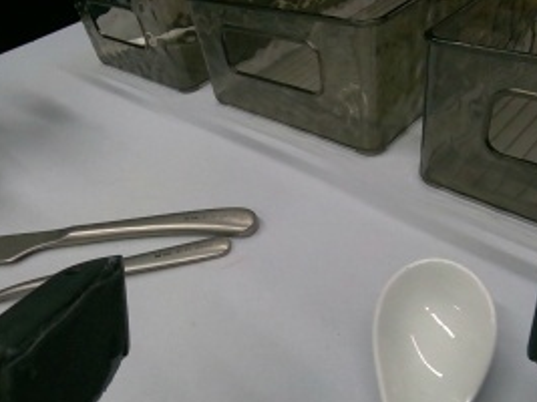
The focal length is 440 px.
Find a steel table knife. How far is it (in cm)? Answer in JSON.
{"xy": [226, 222], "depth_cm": 22.9}
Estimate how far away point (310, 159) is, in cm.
26.3
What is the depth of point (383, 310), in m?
0.16
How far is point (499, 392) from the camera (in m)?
0.15
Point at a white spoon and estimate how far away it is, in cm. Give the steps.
Location: (435, 318)
Opposite edges: (377, 369), (487, 369)
Size in pixels = 487 - 377 = 110 px
True size ≈ 3.6 cm
Depth = focal length * true size / size in pixels = 440 * 3.6 / 110 = 14.4 cm
